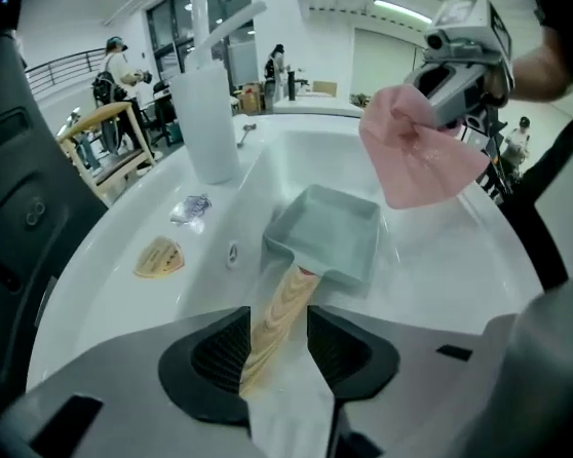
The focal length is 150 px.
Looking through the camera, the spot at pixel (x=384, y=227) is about 29 centimeters away.
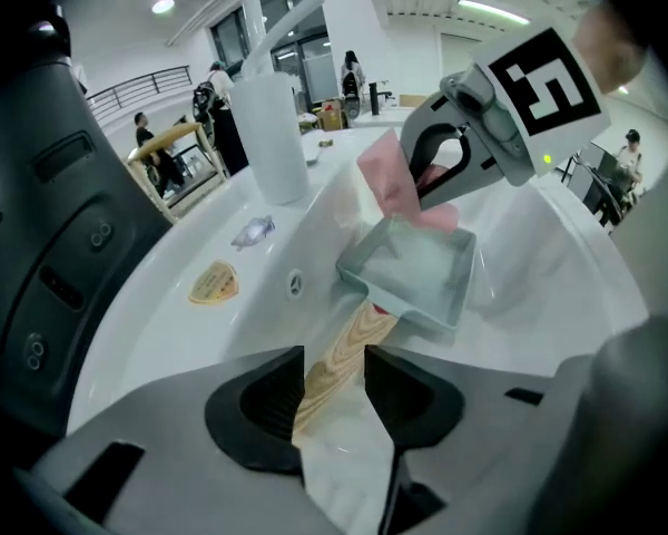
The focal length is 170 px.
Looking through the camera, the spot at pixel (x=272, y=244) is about 12 centimeters away.
